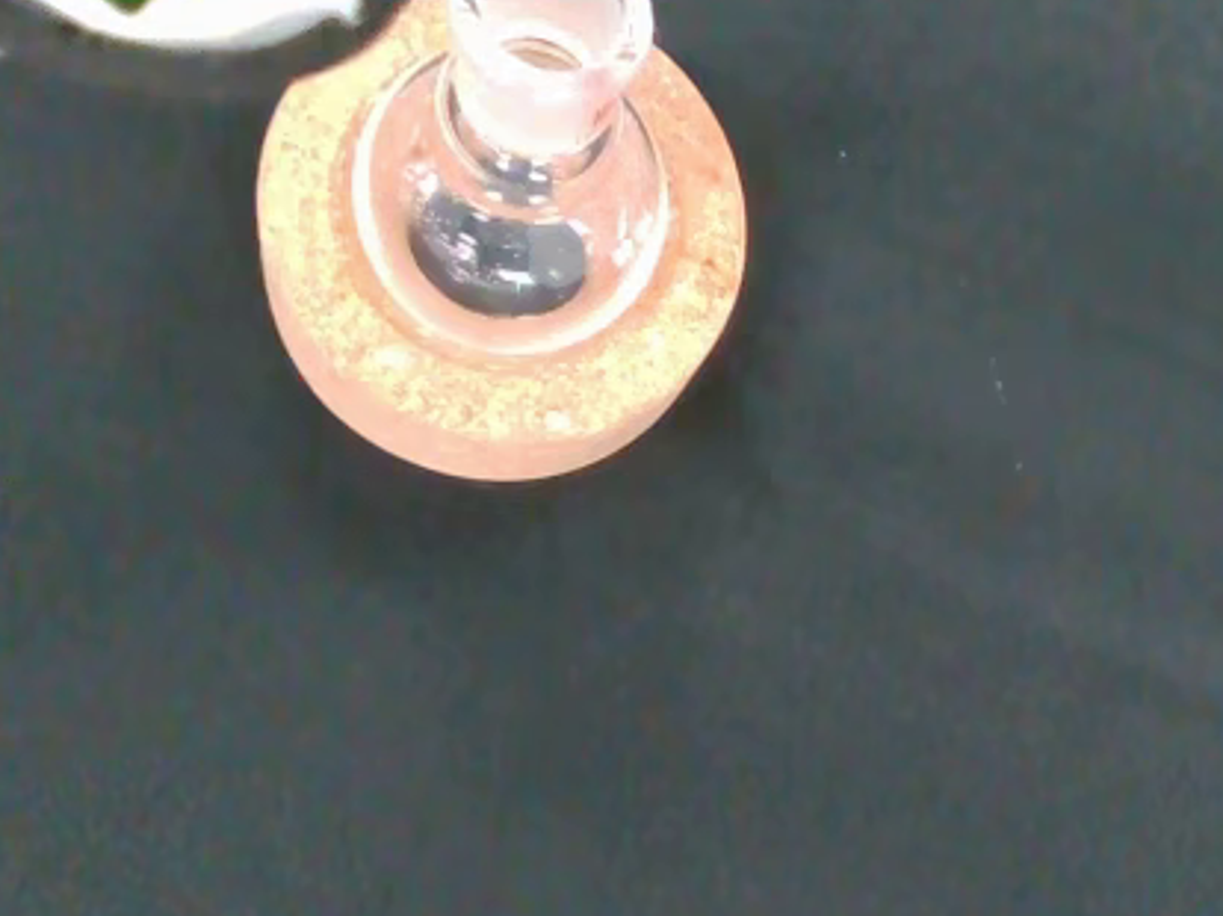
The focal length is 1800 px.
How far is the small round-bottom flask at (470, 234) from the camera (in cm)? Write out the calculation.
True size ≈ 8.0 cm
Endpoints: (280, 333), (708, 111)
Size in pixels = √((708 - 280)² + (333 - 111)²) = 482 px
Distance = focal length · true size / size in pixels = 1800 · 8.0 / 482 = 29.9 cm
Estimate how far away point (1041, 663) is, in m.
0.33
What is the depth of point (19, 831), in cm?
28.3
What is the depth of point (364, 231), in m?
0.29
